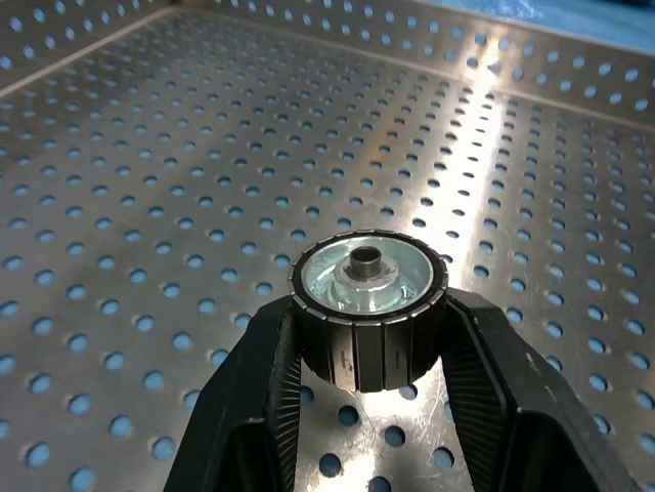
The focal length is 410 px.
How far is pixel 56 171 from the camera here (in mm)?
197

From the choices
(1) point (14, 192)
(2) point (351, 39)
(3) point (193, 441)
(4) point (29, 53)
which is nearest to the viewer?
(3) point (193, 441)

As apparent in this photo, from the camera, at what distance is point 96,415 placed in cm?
12.6

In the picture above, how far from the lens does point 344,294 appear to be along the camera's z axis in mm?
85

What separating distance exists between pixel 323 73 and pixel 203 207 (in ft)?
0.49

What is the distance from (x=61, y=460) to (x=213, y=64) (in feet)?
0.82

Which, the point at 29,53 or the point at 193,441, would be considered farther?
the point at 29,53

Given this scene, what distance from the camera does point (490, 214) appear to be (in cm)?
19.4

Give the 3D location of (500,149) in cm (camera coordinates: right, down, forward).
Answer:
(10.1, -5.8, 23.1)

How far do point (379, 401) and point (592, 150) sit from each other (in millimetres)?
209

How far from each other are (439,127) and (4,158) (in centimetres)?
23.8

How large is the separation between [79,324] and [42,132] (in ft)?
0.43

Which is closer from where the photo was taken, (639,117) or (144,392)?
(144,392)

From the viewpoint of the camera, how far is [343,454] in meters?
0.12

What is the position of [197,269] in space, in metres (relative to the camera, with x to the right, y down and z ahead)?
(-0.053, 0.008, 0.164)

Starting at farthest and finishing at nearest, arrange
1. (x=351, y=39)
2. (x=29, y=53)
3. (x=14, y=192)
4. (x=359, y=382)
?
1. (x=351, y=39)
2. (x=29, y=53)
3. (x=14, y=192)
4. (x=359, y=382)

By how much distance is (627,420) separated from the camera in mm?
132

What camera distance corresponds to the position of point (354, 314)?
0.261 feet

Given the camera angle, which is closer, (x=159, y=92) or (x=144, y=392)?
(x=144, y=392)

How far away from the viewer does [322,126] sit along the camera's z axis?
235 millimetres

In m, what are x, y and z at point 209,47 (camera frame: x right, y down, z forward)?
(-0.087, -0.149, 0.291)

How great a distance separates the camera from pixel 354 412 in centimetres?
12.8

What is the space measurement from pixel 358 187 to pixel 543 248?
9.1 centimetres
